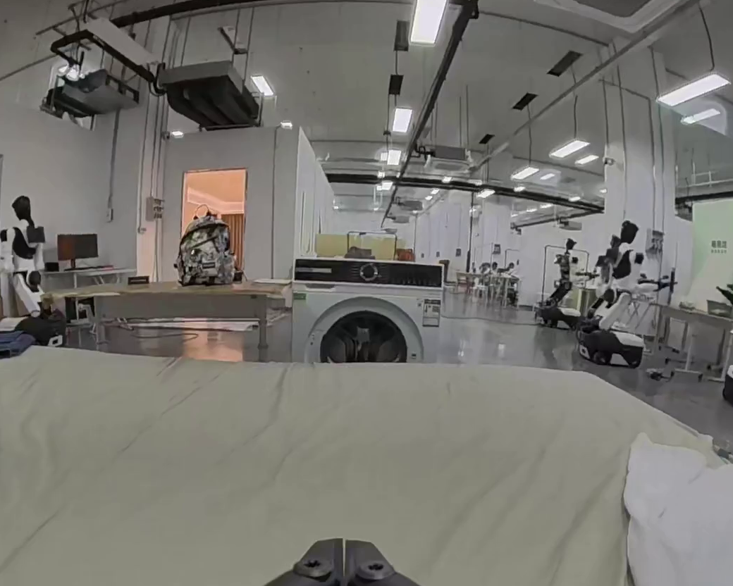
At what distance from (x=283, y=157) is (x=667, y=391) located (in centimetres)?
612.5

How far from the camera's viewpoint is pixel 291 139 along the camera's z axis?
20.857ft

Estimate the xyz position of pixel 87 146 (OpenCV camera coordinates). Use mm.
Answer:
(-4283, -2529, 5140)

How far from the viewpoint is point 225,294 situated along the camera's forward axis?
136.6cm

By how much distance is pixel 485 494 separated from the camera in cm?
42.6

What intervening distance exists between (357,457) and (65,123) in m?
6.683

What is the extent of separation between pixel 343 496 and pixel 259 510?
100mm

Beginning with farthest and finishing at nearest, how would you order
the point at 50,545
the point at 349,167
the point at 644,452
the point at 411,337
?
the point at 349,167
the point at 411,337
the point at 644,452
the point at 50,545

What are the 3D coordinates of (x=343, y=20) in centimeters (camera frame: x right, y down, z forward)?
(-31.3, -478.4, 603.8)

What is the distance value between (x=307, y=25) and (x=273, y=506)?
7644 mm

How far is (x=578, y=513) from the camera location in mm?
377

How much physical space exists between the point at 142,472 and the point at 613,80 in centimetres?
798.8

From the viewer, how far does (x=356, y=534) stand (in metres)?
0.348

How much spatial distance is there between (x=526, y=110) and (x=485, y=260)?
365.4 cm

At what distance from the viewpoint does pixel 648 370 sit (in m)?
3.463

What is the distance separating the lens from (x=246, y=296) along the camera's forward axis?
1.399 m

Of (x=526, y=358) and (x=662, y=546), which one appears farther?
(x=526, y=358)

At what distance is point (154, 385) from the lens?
0.747 metres

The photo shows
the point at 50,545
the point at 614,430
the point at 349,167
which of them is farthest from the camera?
the point at 349,167

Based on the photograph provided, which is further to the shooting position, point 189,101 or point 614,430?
point 189,101

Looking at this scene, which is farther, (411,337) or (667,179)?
(667,179)

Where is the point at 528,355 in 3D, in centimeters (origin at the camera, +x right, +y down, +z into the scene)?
(180.1, 63.9, 419.4)

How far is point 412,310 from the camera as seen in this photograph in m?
1.546
